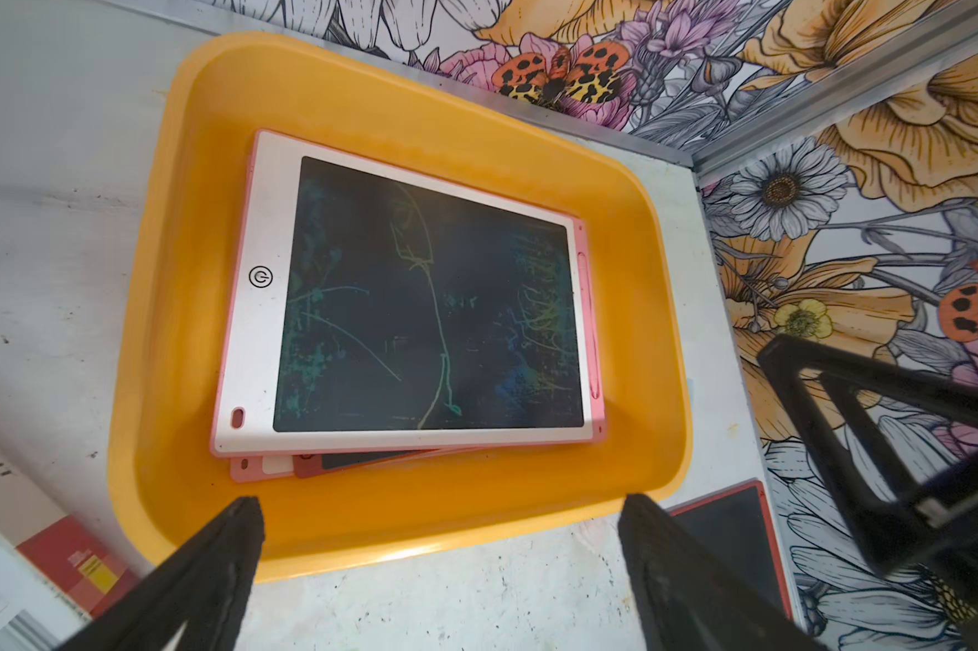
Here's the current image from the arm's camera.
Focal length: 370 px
- How much more must the gripper move forward for its fingers to be level with the white-framed tablet?
- approximately 0.165 metres
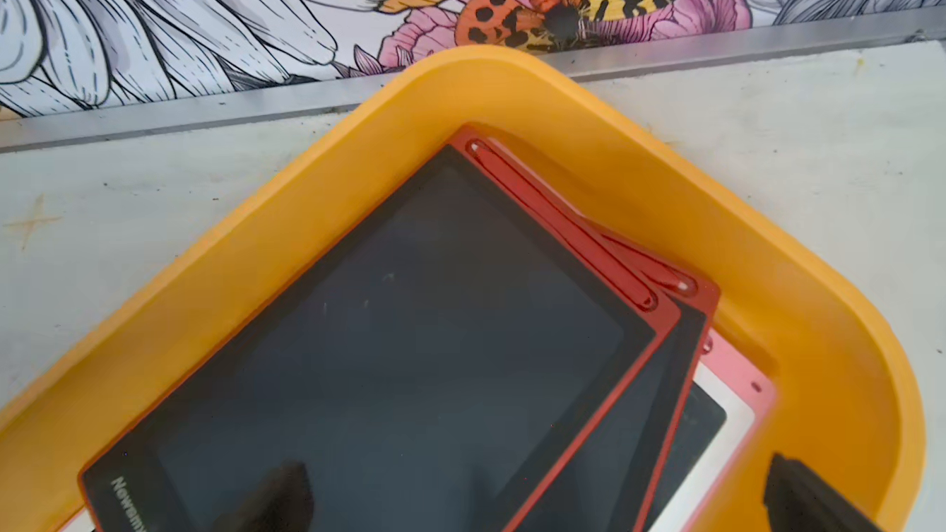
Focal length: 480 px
- How much more must the gripper move forward for its fingers to be level with the red-framed tablet at pixel x=445, y=353?
- approximately 0.111 metres
